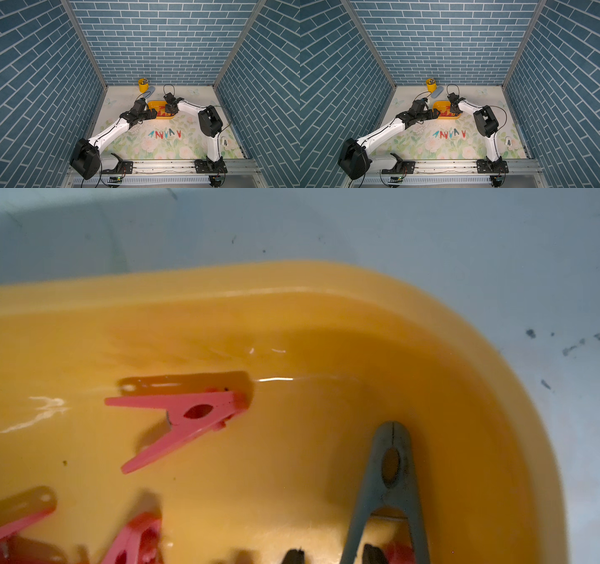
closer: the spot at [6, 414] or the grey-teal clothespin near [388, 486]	the grey-teal clothespin near [388, 486]
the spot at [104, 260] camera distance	14.2 centimeters
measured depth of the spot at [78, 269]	14.4 centimeters
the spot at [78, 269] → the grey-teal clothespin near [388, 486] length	16.5 centimeters
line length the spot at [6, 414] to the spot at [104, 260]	7.6 centimeters
